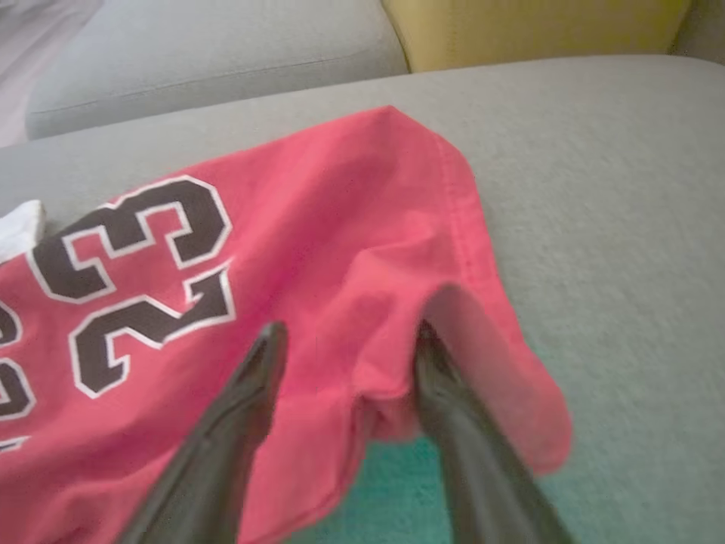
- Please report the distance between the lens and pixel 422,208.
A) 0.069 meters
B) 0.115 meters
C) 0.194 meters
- C
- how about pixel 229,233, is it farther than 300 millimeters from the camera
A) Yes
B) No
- B
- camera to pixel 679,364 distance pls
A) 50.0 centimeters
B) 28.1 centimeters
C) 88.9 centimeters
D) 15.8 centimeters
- D
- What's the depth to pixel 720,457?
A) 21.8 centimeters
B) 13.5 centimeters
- B
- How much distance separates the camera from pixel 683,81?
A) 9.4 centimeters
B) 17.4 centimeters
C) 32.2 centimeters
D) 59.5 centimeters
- C
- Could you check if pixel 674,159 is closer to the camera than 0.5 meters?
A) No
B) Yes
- B
